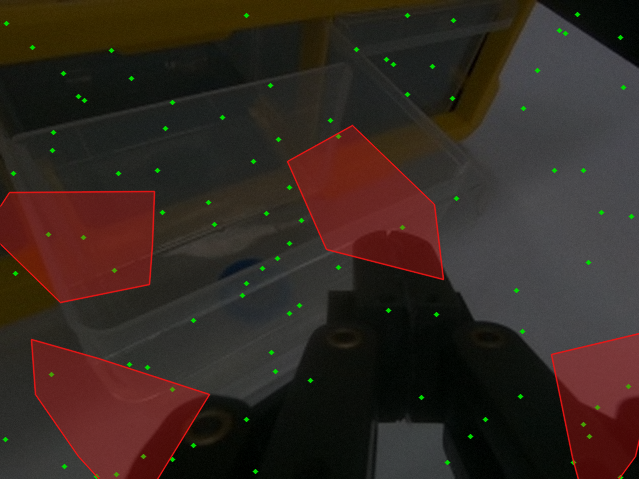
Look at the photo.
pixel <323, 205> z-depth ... 24.7 cm.
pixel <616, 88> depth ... 38.8 cm.
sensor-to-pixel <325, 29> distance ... 17.3 cm.
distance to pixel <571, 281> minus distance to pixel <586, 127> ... -9.7 cm.
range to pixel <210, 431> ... 5.8 cm.
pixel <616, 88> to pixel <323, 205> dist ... 33.3 cm.
